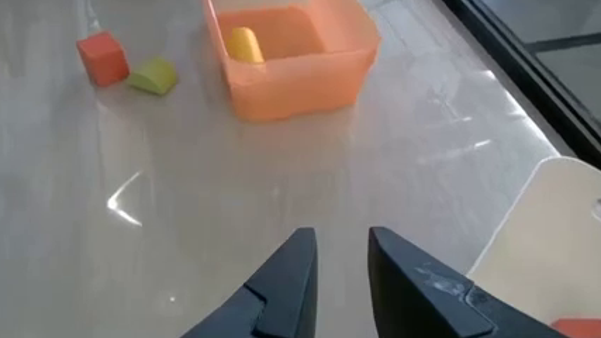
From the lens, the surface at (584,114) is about 0.398 m away.
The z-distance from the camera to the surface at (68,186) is 0.333 m.
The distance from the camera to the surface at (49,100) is 0.384 m.
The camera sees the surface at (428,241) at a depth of 0.325 m.
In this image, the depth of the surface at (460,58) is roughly 0.458 m.
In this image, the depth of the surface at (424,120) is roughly 0.400 m.
